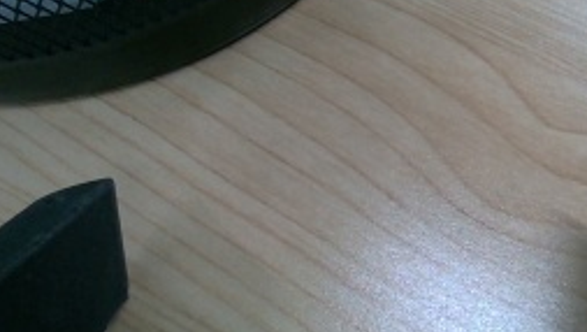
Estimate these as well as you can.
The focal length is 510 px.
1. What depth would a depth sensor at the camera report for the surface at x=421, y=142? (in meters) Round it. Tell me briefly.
Depth: 0.11m.
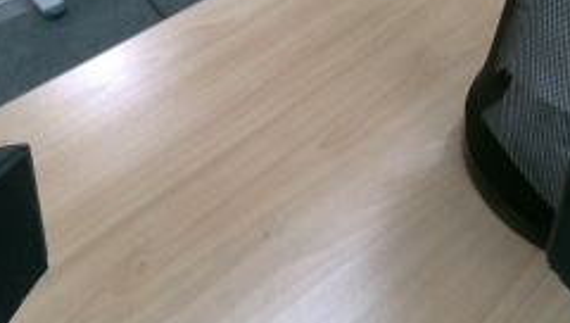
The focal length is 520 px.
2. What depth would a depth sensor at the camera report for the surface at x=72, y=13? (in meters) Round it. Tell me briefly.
Depth: 1.55m.
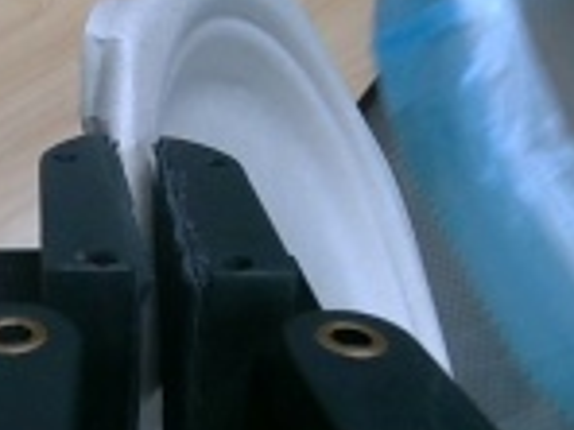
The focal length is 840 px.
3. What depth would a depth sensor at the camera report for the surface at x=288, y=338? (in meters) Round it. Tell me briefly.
Depth: 0.08m.
